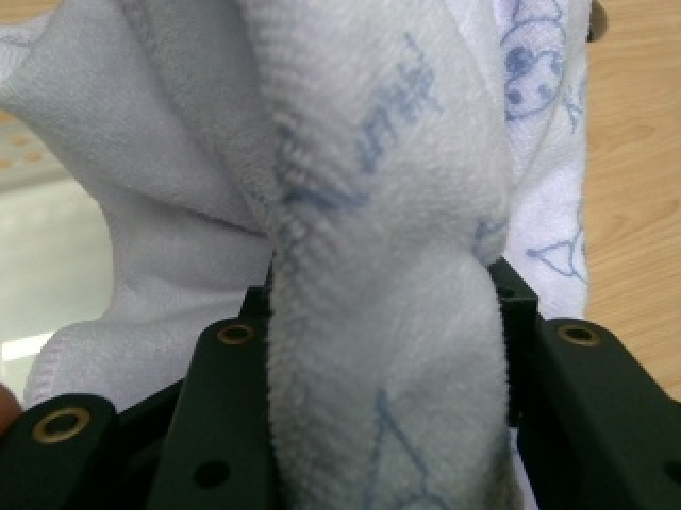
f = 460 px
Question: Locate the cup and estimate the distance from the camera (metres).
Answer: The camera can't see the cup from here.

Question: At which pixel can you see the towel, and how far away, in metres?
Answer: column 392, row 317, 0.054 m

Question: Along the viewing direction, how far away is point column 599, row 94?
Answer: 0.348 m, roughly.

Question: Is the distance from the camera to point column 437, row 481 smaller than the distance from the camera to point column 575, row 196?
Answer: yes

